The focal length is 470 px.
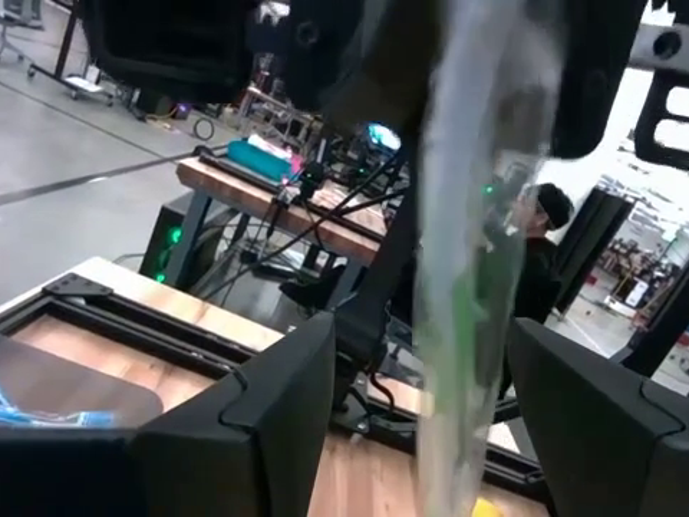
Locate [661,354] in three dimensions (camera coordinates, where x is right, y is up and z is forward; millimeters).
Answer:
(418, -126, 579)

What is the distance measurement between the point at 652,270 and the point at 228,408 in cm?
517.3

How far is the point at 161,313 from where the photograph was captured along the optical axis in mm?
673

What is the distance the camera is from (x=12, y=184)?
2945 millimetres

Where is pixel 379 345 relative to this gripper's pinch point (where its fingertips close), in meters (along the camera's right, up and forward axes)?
(0.027, -0.090, 0.478)

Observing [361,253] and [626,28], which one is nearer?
[626,28]

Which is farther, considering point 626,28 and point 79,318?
point 79,318

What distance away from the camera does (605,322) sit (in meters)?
4.350

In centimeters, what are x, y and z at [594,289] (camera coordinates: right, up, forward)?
(251.4, -30.9, 446.9)

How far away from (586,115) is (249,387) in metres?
0.091

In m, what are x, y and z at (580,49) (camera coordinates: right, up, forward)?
(0.051, 0.045, 0.096)

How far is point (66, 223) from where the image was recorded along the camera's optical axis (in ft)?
9.204

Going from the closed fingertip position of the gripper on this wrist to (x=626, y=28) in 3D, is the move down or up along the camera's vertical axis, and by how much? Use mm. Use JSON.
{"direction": "up", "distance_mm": 69}

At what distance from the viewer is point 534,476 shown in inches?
26.45

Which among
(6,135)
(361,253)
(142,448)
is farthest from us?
(6,135)

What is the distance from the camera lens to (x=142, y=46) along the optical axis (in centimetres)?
13.1

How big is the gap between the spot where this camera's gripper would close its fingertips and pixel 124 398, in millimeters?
396

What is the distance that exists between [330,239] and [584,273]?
12.254 ft

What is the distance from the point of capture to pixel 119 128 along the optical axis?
4842mm

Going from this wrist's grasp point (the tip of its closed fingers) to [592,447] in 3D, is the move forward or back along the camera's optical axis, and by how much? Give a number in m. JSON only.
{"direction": "back", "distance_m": 0.040}

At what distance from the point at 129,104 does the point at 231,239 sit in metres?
3.797

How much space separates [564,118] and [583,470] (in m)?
0.073

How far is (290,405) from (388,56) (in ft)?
0.183

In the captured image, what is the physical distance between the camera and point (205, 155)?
5.947ft

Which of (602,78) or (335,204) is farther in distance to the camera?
(335,204)

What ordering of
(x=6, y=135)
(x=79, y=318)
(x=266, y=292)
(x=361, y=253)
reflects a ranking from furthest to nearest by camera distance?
(x=6, y=135) → (x=266, y=292) → (x=361, y=253) → (x=79, y=318)

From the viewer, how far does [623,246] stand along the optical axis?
4.299 meters
